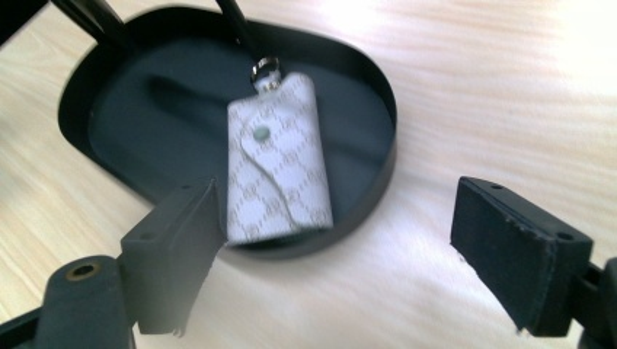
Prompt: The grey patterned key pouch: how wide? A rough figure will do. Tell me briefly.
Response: The real-world width of the grey patterned key pouch is close to 2 inches.

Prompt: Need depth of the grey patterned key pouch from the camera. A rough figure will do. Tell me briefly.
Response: The range from the camera to the grey patterned key pouch is 7 inches.

